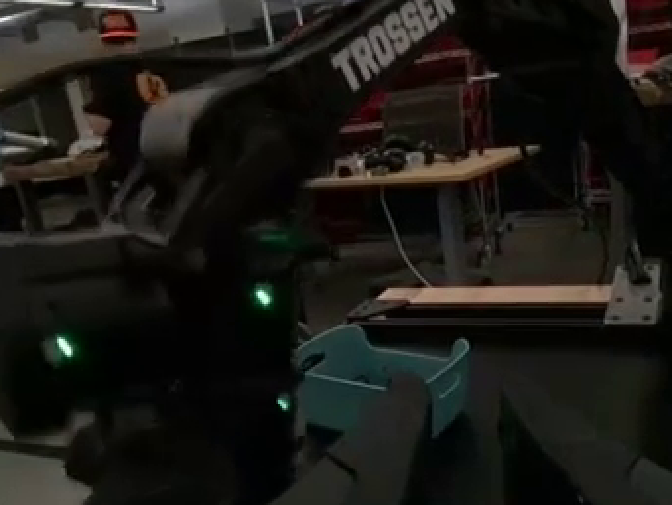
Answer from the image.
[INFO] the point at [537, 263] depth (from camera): 10ft.
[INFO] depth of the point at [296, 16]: 12ft.
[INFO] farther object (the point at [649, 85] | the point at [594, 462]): The point at [649, 85].
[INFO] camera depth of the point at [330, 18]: 1ft.
